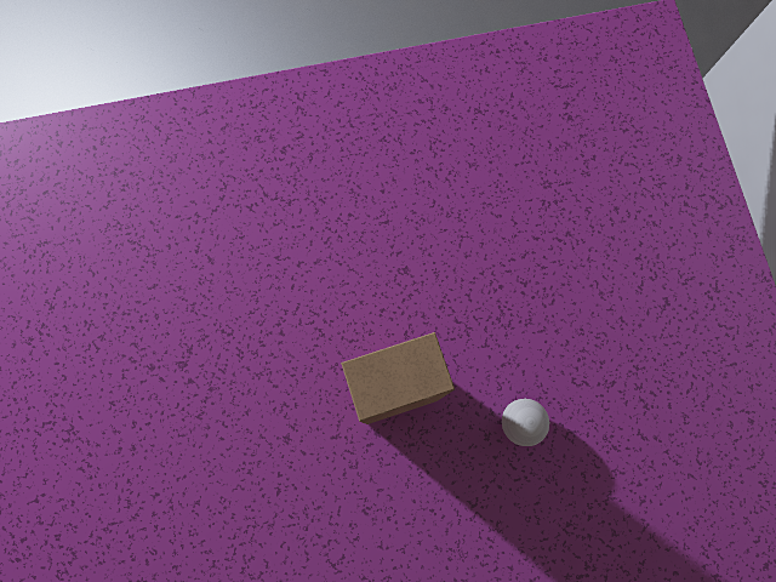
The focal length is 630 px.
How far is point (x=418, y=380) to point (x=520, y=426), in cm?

roughly 15 centimeters

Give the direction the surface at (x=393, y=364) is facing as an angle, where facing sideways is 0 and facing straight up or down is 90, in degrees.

roughly 90°

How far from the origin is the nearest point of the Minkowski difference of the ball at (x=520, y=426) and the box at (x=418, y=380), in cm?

roughly 6 centimeters

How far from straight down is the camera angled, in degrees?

roughly 13°

